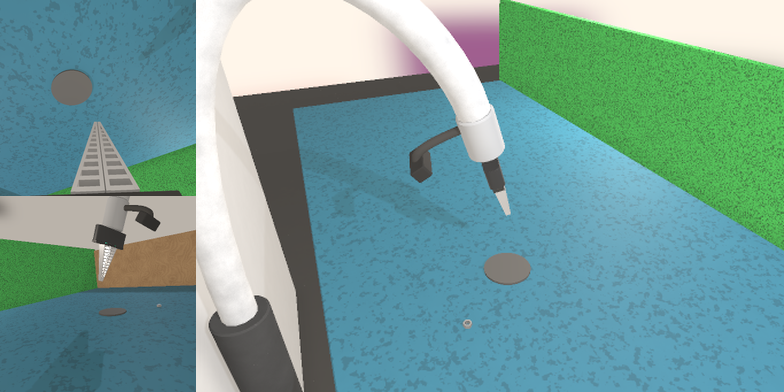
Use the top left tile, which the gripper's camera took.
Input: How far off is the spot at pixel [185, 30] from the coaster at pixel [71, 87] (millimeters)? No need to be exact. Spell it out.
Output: two hundred fifty-eight millimetres
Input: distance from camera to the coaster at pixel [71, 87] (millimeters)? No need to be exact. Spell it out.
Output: two hundred forty-six millimetres
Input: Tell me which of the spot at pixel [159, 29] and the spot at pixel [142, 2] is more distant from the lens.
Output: the spot at pixel [159, 29]
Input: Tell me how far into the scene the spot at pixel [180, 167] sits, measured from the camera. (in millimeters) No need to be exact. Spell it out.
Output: five hundred thirty-four millimetres
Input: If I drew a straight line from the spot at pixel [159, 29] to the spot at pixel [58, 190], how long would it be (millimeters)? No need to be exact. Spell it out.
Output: seven hundred forty-nine millimetres
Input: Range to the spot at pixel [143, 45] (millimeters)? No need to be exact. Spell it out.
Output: two hundred thirty-four millimetres
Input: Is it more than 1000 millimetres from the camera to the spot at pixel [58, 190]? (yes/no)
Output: no
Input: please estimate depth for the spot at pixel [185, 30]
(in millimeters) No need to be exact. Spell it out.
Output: two hundred thirty-seven millimetres
